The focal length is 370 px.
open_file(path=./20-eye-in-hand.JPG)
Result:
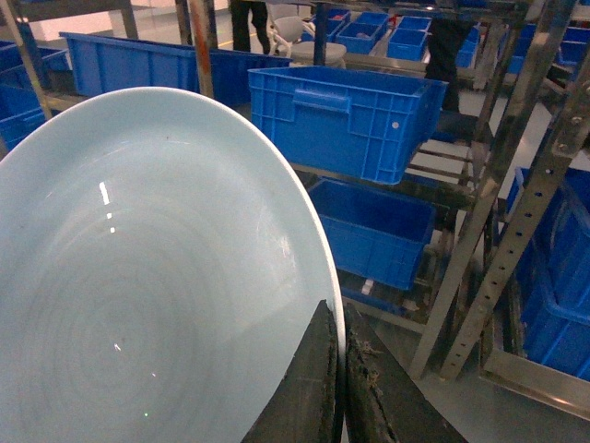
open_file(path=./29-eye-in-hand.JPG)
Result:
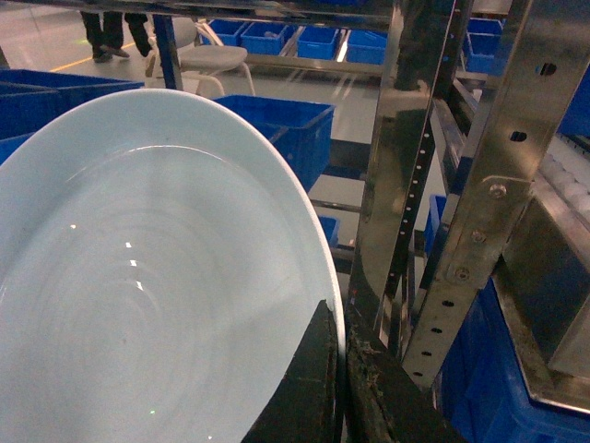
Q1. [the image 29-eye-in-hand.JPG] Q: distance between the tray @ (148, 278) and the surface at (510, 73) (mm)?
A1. 281

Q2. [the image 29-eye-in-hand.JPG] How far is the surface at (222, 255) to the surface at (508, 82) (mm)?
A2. 261

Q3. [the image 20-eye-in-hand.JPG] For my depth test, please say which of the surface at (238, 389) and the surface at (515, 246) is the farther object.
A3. surface at (515, 246)

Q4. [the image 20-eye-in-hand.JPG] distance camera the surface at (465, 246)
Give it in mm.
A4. 833

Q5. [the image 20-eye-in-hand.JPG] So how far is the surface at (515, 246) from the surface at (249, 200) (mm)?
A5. 849

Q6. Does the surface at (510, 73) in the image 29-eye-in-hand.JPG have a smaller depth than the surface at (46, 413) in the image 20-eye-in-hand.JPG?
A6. nope

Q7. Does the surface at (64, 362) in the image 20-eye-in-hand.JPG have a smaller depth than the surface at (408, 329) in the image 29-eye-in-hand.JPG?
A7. yep

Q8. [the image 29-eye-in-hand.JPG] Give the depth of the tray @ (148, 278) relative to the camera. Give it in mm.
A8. 138

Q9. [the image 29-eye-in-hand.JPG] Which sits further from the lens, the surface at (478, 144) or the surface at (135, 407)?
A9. surface at (478, 144)

